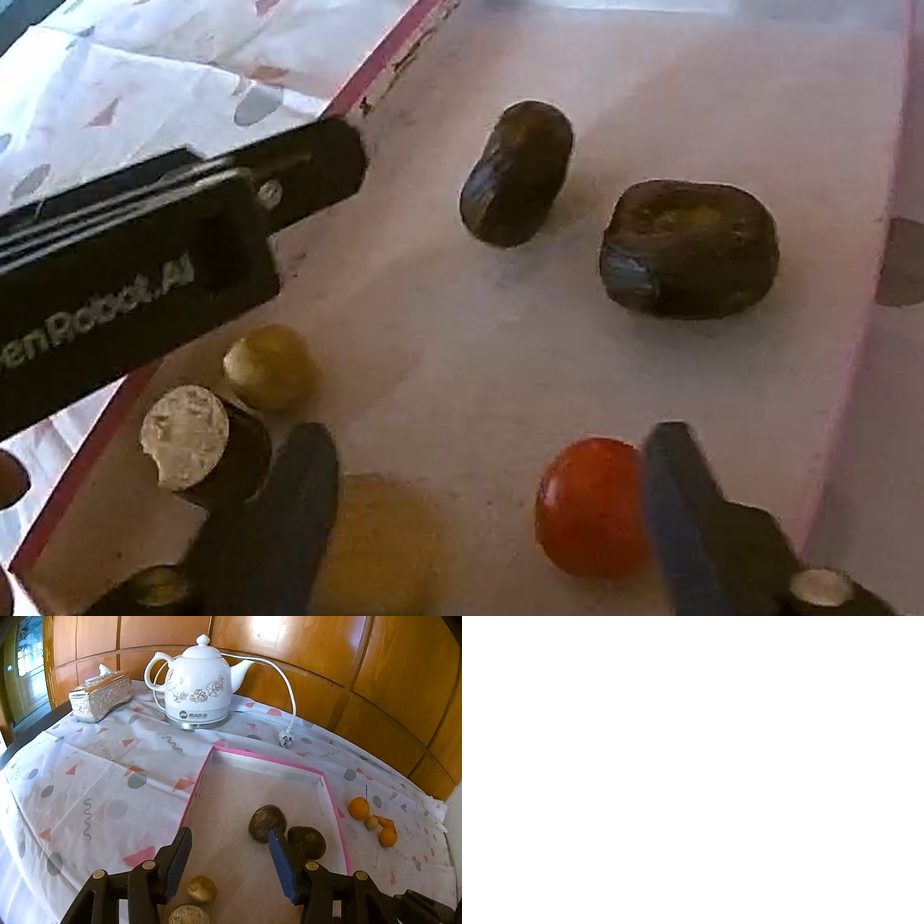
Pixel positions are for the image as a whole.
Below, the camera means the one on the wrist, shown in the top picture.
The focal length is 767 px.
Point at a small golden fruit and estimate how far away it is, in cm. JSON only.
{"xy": [269, 368], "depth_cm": 20.8}
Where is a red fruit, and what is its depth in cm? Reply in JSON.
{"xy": [588, 511], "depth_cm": 14.8}
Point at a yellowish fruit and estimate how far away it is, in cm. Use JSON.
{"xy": [378, 560], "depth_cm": 15.9}
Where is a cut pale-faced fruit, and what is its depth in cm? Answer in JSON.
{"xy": [192, 437], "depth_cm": 19.5}
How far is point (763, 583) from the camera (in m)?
0.078
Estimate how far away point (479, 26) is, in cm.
31.7
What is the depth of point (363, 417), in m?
0.209
